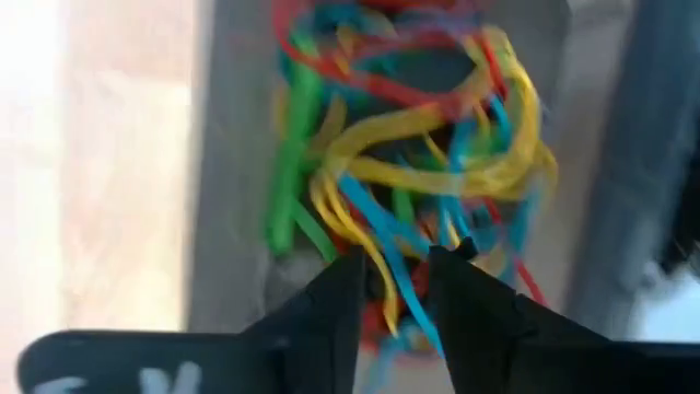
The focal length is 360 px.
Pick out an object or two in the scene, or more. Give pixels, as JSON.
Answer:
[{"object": "top strands", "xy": [405, 296]}]

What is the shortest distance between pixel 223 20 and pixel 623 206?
0.196 m

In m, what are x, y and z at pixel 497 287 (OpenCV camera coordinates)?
(0.031, 0.019, 0.076)

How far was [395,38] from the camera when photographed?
0.129 metres

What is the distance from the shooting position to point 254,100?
0.143m

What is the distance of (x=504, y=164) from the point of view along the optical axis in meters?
0.122

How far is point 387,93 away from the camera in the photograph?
0.125m

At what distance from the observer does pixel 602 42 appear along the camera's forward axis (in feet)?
0.524

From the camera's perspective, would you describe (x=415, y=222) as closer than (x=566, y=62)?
Yes

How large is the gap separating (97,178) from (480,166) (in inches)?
5.78

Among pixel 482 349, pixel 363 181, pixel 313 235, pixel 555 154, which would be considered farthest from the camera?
pixel 555 154

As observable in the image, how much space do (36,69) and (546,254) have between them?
0.230 m

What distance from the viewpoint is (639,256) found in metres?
0.165

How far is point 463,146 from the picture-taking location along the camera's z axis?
0.121 meters

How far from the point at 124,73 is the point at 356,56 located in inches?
3.54

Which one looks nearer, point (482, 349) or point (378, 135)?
point (482, 349)

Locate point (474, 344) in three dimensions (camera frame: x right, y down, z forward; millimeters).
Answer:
(25, 29, 72)

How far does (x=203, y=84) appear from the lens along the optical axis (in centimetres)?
14.0
